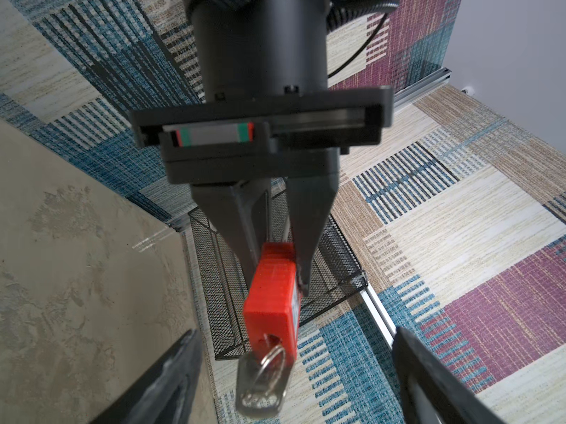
Question: Camera distance of the key at (260, 382), in inches? Roughly is fine.
Answer: Approx. 4 in.

Question: Q: distance between the red padlock at (273, 293) and the spot at pixel (169, 264), in inches? Roughly is fine.
Answer: Approx. 22 in.

Question: Does the red padlock at (273, 293) appear deeper in the image than the spot at pixel (135, 267)? Reply YES or NO.
Answer: NO.

Question: What's the camera's distance to the spot at pixel (549, 389), in inches? Roughly is fine.
Answer: Approx. 15 in.

